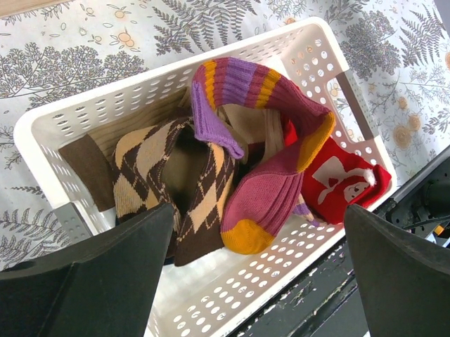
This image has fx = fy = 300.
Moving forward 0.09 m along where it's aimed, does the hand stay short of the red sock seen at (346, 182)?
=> yes
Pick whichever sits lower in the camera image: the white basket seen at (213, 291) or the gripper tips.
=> the white basket seen at (213, 291)
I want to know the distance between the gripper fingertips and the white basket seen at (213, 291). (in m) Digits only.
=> 0.187
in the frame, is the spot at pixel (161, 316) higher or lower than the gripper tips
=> lower
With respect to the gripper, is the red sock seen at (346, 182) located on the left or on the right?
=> right
